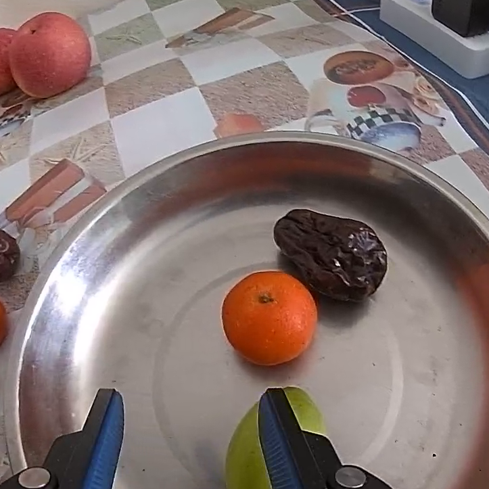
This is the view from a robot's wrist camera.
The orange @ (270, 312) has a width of 1.5 in.
